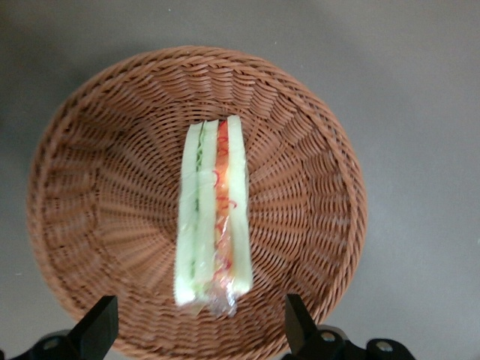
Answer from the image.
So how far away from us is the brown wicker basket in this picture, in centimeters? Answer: Around 28.8 centimeters.
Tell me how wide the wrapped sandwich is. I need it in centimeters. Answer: About 5.0 centimeters across.
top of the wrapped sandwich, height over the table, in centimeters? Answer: It reaches 13.0 centimeters.
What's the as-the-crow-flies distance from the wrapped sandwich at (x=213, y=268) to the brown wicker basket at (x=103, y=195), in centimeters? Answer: About 16.1 centimeters, straight-line.
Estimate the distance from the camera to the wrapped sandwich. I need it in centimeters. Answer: Estimated at 18.9 centimeters.
